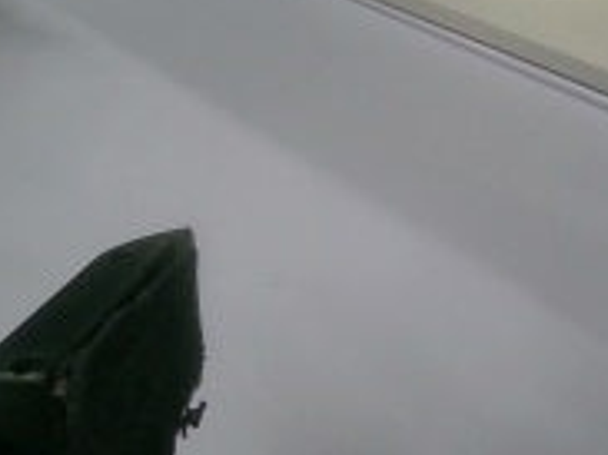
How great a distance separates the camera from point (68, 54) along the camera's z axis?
1.044ft

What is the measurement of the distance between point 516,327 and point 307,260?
65 millimetres

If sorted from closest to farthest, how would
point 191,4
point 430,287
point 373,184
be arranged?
point 430,287, point 373,184, point 191,4

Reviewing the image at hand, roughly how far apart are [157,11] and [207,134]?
0.315 ft

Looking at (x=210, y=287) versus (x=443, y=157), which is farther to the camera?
(x=443, y=157)

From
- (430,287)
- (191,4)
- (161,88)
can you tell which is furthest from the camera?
(191,4)

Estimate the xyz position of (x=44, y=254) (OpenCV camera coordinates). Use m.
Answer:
(-0.080, 0.009, 0.238)

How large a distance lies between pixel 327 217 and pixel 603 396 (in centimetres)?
9.9

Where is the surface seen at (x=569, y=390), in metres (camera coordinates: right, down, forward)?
(0.066, 0.040, 0.171)

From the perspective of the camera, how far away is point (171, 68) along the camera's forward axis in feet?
0.979

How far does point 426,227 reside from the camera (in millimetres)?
217

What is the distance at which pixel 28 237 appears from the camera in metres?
0.244

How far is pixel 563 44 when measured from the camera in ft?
0.802

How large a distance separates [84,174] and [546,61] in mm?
166

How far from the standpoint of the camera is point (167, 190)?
248mm

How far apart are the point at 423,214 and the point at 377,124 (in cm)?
4.8

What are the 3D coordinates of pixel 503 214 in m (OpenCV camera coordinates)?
(0.061, -0.004, 0.215)

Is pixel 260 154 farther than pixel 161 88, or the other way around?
pixel 161 88

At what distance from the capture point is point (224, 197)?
0.241 metres

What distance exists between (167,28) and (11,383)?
0.274 meters

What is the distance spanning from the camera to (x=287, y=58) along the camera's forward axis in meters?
0.291

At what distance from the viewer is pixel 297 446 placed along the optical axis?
0.176m

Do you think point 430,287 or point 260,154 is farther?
point 260,154
